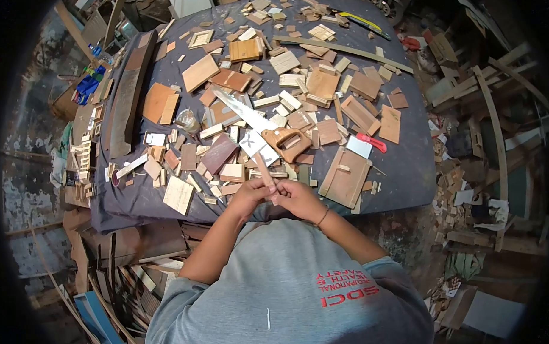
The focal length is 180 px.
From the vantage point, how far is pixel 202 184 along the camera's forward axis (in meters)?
0.615

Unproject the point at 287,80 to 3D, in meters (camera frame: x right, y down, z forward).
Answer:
(0.047, -0.338, 0.621)

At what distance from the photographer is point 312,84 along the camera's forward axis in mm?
618

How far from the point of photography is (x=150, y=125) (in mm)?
657

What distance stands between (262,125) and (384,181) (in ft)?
1.579

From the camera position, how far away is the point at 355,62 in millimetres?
629

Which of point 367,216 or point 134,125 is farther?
point 367,216

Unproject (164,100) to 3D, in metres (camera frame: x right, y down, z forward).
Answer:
(-0.494, -0.319, 0.671)

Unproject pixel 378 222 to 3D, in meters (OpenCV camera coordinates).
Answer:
(0.846, 0.412, 1.279)

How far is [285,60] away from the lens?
606 millimetres

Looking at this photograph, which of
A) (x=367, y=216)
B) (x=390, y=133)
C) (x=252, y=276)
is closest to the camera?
(x=252, y=276)

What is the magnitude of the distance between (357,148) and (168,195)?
28.14 inches

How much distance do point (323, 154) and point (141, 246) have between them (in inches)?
52.85

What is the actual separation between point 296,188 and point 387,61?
0.740 m

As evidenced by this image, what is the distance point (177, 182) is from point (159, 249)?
808mm

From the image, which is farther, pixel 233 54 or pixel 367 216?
pixel 367 216

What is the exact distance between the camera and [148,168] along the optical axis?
2.050 ft

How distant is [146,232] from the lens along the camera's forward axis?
3.507 feet

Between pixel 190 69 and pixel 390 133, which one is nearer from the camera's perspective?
pixel 390 133

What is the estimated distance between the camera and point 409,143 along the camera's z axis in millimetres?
584

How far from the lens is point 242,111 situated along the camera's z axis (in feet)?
2.011

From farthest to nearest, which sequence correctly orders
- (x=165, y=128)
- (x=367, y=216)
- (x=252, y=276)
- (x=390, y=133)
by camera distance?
(x=367, y=216) > (x=165, y=128) > (x=390, y=133) > (x=252, y=276)

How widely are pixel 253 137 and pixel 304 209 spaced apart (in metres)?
0.320
